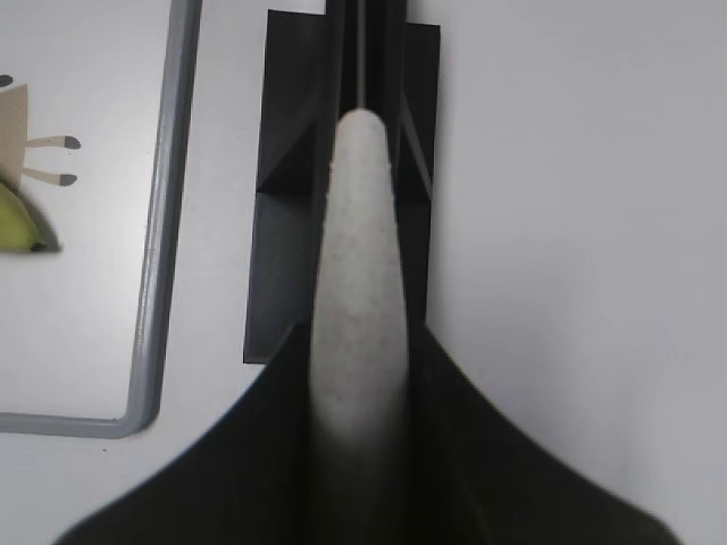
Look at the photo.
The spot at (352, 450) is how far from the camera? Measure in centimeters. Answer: 8.5 cm.
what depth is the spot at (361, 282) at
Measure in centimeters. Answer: 9.6 cm.
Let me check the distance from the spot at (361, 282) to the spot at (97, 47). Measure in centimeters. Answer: 20.4 cm.
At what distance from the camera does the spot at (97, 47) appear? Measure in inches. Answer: 9.4 in.
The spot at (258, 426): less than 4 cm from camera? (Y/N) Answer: N.
